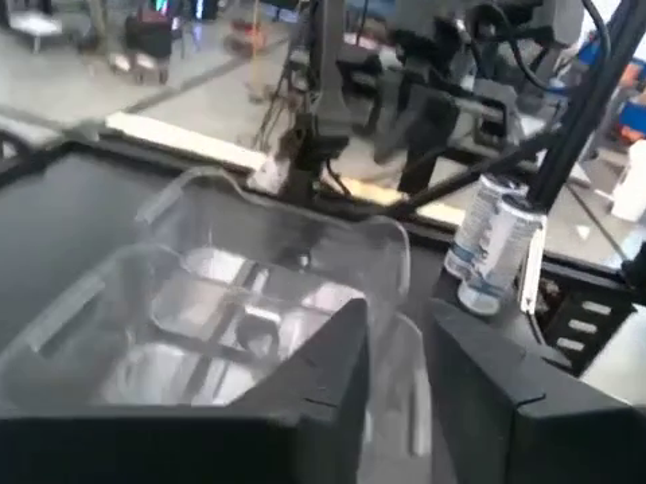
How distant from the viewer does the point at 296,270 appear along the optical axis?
21.83 inches

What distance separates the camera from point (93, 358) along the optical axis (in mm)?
376

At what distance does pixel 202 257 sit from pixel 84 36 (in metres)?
4.362

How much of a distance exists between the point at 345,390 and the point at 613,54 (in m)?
0.635

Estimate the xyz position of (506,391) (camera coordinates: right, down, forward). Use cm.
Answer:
(2.6, 2.1, 5.9)

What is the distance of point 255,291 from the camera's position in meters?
0.504

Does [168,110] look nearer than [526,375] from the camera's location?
No

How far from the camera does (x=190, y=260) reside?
0.526 m

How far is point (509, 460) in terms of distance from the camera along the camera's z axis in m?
0.054

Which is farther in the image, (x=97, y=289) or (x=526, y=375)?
(x=97, y=289)

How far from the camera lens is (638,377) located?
1.852 m

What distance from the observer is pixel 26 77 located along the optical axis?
3.248 m

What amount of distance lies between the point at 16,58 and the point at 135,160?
12.103ft

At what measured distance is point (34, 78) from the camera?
3.257 m

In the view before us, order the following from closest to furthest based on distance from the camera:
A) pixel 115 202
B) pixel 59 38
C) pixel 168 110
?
pixel 115 202 < pixel 168 110 < pixel 59 38

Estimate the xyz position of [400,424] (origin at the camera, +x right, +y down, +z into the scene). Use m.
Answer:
(0.056, 0.130, 0.306)

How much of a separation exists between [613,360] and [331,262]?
1.972 m

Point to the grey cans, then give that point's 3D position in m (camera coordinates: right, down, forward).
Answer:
[494,242], at (0.209, 0.001, 0.517)
